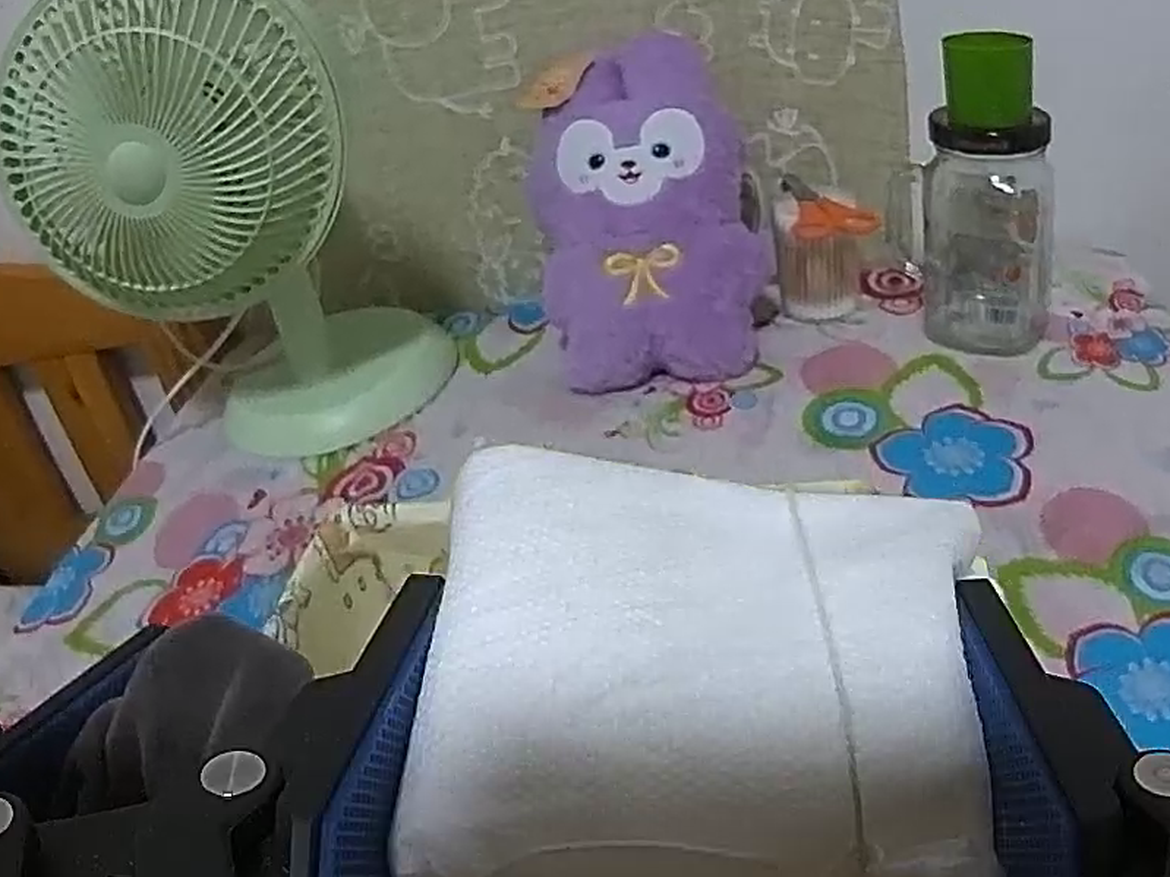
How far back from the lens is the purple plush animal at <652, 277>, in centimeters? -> Its depth is about 52.0 centimeters.
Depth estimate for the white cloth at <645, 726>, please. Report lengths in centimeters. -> Somewhere near 9.0 centimeters.
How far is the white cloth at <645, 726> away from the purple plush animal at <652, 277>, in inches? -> It comes to 17.3 inches.
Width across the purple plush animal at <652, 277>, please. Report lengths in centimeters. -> roughly 12.4 centimeters
